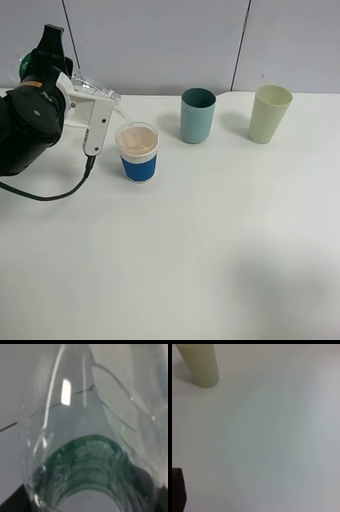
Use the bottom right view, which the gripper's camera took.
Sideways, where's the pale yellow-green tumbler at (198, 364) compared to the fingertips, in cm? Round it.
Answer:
The left/right gap between the gripper fingers and the pale yellow-green tumbler at (198, 364) measures 13 cm left.
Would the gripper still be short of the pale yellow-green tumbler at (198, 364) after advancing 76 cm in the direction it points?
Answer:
no
